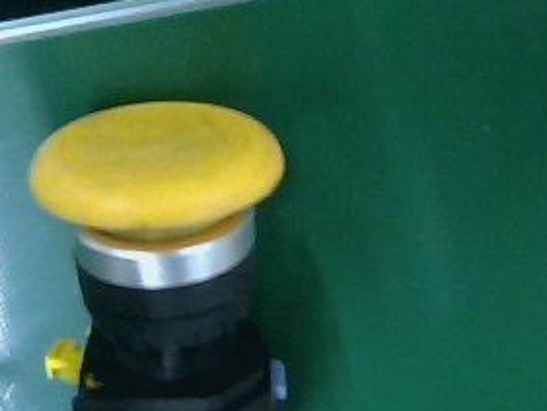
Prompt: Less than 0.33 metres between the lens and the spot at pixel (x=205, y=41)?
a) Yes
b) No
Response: a

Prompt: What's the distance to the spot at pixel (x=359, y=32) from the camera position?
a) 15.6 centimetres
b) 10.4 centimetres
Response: a

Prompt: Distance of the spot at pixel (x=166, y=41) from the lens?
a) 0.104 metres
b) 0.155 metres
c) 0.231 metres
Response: b

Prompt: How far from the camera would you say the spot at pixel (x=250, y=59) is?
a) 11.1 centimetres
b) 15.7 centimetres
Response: b

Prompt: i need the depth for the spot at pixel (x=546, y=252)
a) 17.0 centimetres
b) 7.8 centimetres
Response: a

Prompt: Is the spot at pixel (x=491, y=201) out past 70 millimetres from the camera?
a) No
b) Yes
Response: b

